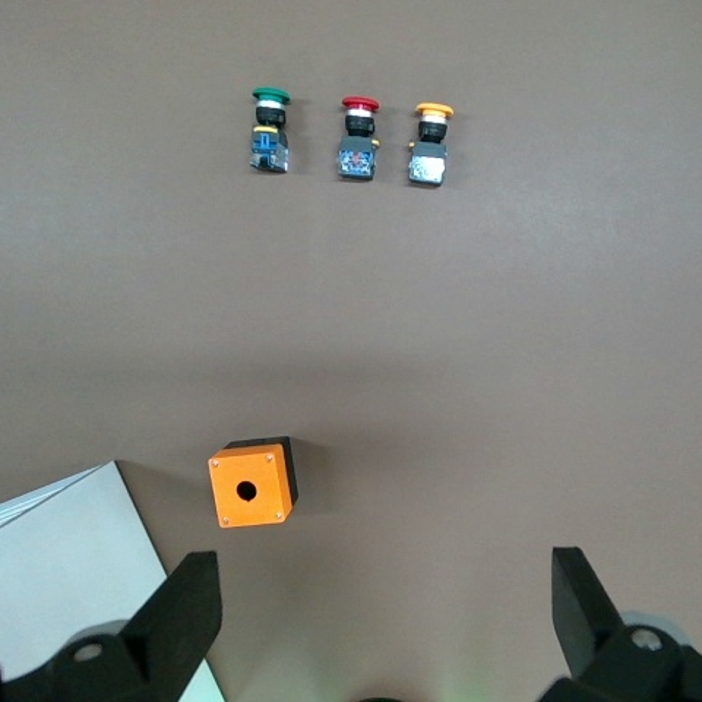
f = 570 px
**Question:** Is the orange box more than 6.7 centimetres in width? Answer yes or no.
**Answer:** Yes.

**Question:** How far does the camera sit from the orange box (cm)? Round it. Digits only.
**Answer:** 59

